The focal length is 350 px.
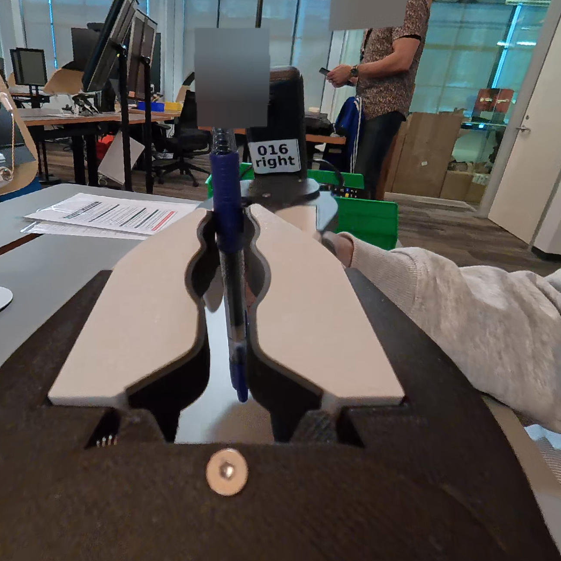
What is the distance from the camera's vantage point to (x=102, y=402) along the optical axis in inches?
2.46

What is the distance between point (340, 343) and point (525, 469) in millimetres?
283

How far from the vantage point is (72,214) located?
0.579 metres

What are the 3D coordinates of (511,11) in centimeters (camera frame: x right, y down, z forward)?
(290.7, -346.0, 448.3)

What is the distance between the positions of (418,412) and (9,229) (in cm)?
62.9

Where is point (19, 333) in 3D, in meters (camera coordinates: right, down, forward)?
(-0.246, 0.049, 0.306)

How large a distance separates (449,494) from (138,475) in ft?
0.149

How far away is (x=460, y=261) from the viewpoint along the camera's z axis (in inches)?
106.41

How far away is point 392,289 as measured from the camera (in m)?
0.319

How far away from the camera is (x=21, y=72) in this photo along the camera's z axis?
2593mm

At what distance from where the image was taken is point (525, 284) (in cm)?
37.0

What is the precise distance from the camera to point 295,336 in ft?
0.257

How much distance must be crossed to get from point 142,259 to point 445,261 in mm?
304

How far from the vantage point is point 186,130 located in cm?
346.6

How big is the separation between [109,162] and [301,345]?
11.472 feet

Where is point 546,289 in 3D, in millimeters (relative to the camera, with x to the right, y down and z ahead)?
(251, 4, 381)

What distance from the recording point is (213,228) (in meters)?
0.119
